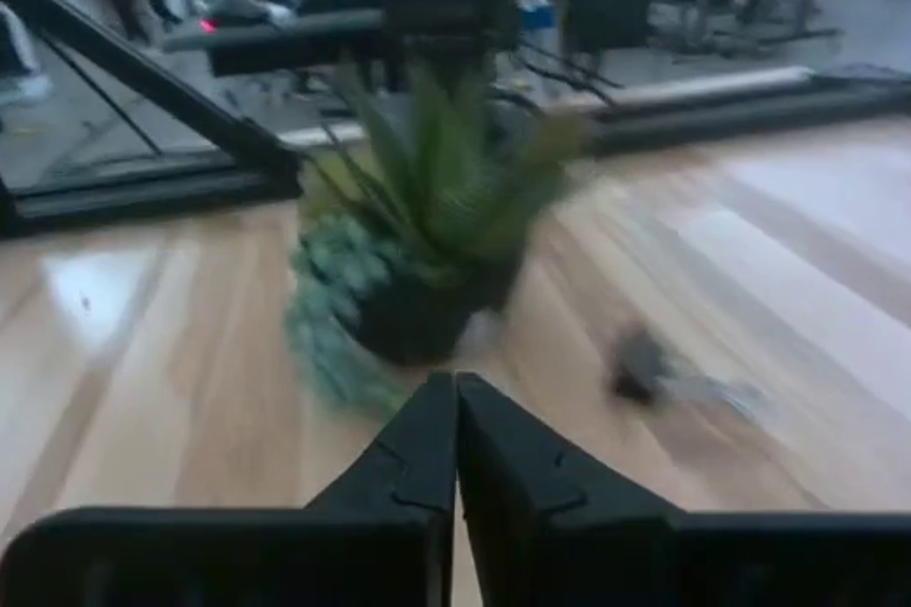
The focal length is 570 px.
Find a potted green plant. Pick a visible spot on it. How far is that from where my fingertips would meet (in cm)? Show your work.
Where the fingertips would meet: at (456, 393), depth ≈ 10.9 cm
Potted green plant: at (424, 203), depth ≈ 21.3 cm
Forward = object depth - fingertip depth = 21.3 - 10.9 = 10.4 cm
Right of the fingertips ≈ -0.2 cm
Down from the fingertips ≈ -5.3 cm
Straight-line distance = √(forward² + right² + down²) = √(10.4² + (-0.2)² + (-5.3)²) = 11.7 cm
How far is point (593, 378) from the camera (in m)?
0.24
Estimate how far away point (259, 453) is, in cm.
22.1
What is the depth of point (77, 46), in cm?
36.3
